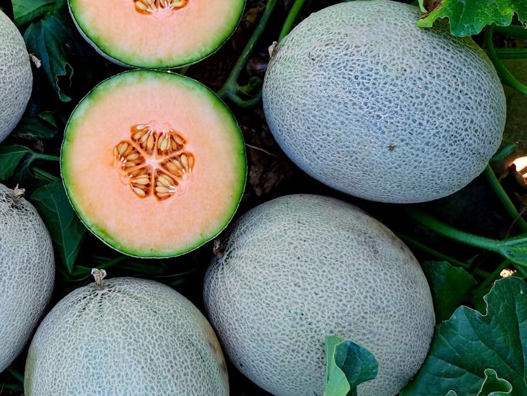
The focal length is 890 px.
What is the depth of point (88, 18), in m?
0.686
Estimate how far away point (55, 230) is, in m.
0.774
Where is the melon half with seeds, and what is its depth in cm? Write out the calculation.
Pixel: (153, 163)
Endpoints: (101, 83), (206, 241)
Size in pixels = sqrt((206 - 101)^2 + (241 - 83)^2) = 190 px
True size: about 14.6 cm
Distance = focal length * true size / size in pixels = 890 * 14.6 / 190 = 68.4 cm
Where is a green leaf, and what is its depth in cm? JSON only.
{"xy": [480, 354], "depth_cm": 69.3}
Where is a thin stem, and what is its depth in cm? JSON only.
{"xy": [253, 38], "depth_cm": 78.9}
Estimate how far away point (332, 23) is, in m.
0.687
